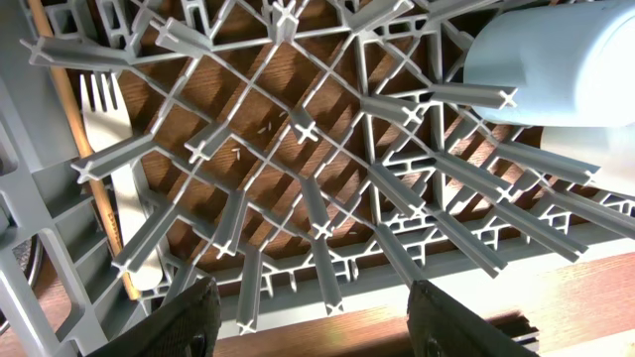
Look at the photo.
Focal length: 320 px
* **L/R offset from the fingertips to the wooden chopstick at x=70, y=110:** 0.157 m left
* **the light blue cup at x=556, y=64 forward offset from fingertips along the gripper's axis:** 0.098 m
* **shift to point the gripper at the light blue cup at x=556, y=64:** 0.121 m right, then 0.057 m up
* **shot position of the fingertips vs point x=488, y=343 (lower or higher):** higher
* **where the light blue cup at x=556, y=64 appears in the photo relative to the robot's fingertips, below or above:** above
